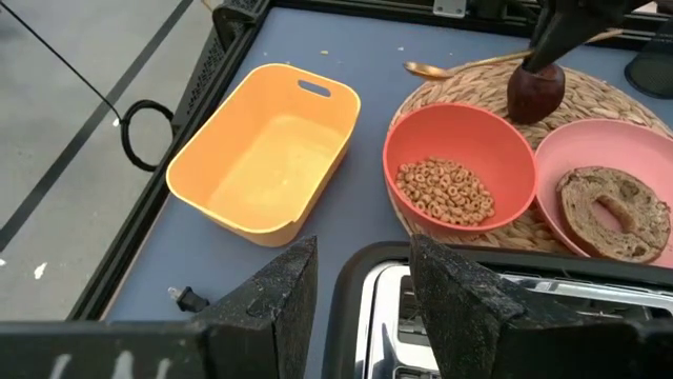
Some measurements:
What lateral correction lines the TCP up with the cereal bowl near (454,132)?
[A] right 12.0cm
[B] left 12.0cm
A
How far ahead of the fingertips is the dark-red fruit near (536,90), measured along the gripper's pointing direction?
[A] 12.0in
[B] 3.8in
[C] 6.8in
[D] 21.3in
A
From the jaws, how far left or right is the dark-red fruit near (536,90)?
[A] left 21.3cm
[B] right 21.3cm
B
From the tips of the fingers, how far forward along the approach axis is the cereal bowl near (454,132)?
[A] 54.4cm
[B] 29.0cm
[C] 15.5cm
B
